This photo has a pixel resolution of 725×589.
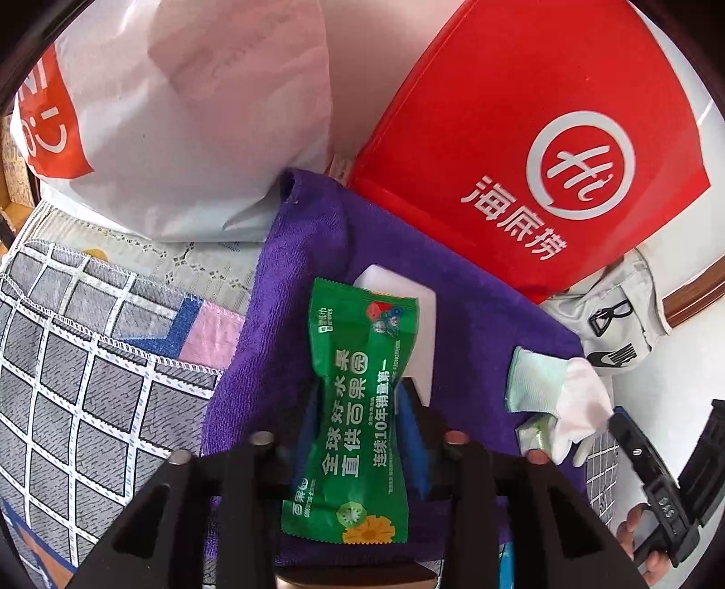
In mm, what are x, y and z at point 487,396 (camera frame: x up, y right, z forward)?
(-67, 107, 207)

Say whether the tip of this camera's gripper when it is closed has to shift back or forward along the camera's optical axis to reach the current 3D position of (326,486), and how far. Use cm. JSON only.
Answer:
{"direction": "back", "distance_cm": 3.2}

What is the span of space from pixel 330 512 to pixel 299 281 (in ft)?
0.35

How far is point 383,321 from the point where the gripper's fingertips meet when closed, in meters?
0.03

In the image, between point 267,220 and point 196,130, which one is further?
point 267,220

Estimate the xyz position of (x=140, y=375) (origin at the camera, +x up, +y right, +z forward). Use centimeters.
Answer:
(-3.3, -11.8, 11.5)

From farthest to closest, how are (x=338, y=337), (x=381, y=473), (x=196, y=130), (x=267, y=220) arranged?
1. (x=267, y=220)
2. (x=338, y=337)
3. (x=381, y=473)
4. (x=196, y=130)

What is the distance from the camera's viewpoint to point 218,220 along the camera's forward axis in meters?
0.13

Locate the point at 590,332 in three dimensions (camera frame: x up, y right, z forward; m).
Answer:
(-0.021, 0.280, 0.249)

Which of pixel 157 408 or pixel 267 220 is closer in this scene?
pixel 157 408

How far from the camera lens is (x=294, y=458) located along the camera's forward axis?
0.235 feet

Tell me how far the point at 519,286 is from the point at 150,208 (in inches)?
11.04

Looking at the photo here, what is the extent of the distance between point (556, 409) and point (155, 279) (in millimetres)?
306

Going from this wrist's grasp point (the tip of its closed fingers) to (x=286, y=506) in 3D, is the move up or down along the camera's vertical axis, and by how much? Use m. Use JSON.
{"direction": "down", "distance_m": 0.045}

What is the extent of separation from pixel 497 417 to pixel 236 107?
265 millimetres

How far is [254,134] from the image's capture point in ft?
0.31

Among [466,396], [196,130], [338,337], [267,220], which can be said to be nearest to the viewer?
[196,130]

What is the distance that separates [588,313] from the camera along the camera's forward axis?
0.24 m

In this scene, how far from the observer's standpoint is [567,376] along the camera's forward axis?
0.644 ft

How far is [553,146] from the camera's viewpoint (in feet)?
0.35

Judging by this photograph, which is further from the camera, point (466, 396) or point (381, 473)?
point (466, 396)

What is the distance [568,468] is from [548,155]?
295mm

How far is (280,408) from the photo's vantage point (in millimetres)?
114

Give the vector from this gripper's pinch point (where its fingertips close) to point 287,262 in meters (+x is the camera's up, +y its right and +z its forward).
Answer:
(0.062, -0.036, 0.008)

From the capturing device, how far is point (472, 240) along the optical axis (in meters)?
0.19

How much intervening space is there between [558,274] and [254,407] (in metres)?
0.25

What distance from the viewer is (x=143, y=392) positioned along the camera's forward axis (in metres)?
0.11
